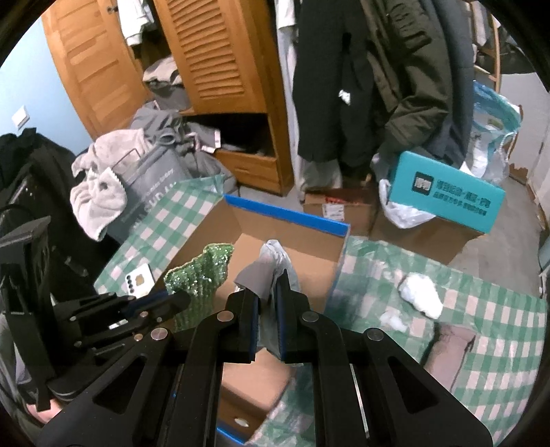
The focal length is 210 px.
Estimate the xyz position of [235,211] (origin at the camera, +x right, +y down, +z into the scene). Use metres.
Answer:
(-0.058, -0.020, 0.401)

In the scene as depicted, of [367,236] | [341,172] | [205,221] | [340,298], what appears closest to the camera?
[340,298]

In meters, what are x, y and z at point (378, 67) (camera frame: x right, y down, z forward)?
(0.289, -0.399, 0.381)

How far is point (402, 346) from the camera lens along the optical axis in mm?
244

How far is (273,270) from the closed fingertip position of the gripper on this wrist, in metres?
0.02

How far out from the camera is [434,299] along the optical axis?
0.24 meters

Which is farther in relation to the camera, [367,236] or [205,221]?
[367,236]

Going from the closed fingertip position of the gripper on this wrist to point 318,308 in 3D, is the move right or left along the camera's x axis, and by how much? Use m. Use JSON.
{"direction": "right", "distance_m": 0.083}

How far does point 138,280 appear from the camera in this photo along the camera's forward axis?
41.9 cm

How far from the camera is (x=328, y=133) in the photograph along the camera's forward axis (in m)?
0.52

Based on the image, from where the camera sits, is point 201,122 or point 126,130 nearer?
point 126,130

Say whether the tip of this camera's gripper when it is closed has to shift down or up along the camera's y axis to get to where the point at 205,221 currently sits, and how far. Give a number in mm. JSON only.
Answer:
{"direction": "up", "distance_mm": 37}

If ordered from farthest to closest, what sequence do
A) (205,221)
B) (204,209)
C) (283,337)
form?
(204,209)
(205,221)
(283,337)

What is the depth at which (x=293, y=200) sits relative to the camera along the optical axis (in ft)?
3.23

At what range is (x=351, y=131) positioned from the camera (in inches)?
19.72

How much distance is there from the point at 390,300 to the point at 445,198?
0.32 metres

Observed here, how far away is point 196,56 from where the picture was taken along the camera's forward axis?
1.920ft

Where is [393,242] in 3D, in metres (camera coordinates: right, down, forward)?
(0.419, 0.068, 0.607)

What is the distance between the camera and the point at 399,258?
32.0 cm

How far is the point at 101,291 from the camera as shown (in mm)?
412

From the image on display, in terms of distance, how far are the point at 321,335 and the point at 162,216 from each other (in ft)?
1.86

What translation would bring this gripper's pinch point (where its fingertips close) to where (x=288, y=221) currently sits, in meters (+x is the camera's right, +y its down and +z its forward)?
(0.035, -0.037, 0.207)

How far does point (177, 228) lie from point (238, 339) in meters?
0.49

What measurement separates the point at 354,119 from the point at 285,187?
52.9 centimetres

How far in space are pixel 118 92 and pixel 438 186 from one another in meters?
1.39

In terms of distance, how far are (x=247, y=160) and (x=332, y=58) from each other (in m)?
0.61
